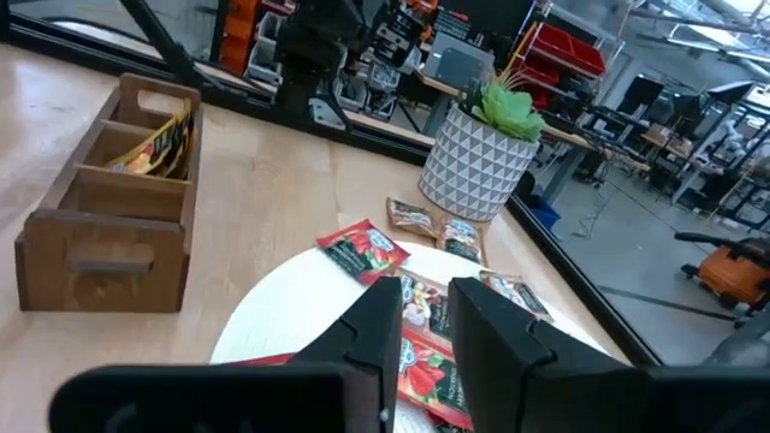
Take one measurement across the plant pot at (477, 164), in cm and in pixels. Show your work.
True size ~ 12.0 cm
Edges: (433, 149), (514, 187)
Size in the image = sqrt((514 - 433)**2 + (187 - 149)**2) = 89 px
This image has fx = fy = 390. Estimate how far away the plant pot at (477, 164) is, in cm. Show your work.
Depth = focal length * true size / size in the image = 390 * 12.0 / 89 = 52.6 cm
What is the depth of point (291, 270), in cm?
31.8
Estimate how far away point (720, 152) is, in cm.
452.0
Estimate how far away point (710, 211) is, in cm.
464.8
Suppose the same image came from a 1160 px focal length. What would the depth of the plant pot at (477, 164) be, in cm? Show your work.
Depth = focal length * true size / size in the image = 1160 * 12.0 / 89 = 156.4 cm
